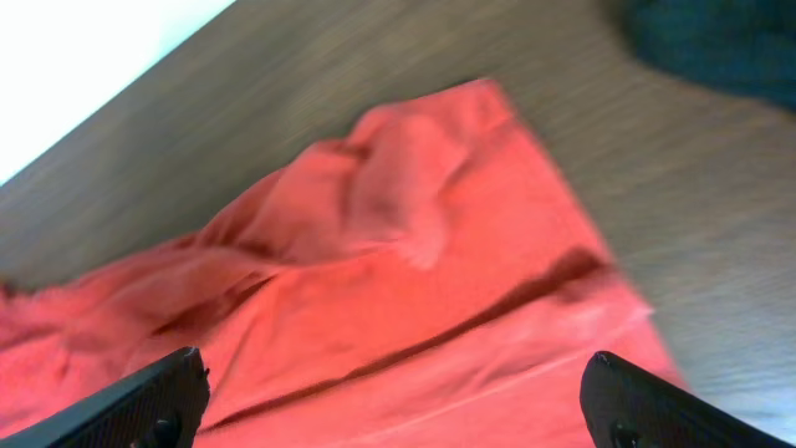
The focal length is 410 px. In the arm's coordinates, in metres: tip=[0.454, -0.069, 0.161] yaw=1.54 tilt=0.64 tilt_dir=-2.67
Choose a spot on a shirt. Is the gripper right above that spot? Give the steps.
Shirt: at (411, 286)
Where the gripper would land: (486, 311)
Offset right in the picture ≈ -0.049 m
Offset up in the picture ≈ 0.014 m
Picture right, in the arm's axes = (cos(yaw), sin(yaw)) = (cos(1.54), sin(1.54)) = (0.031, 1.000)
Picture up, in the arm's axes = (-sin(yaw), cos(yaw)) = (-1.000, 0.031)
Move = offset right × picture right + offset up × picture up = -0.049 × (0.031, 1.000) + 0.014 × (-1.000, 0.031) = (-0.016, -0.049) m
New position = tip + move = (0.454, -0.069) + (-0.016, -0.049) = (0.438, -0.118) m
Length of the move = √((-0.016)² + (-0.049)²) = 0.052 m
Lined up (within 0.02 m)? 0.052 ≥ 0.02, so no
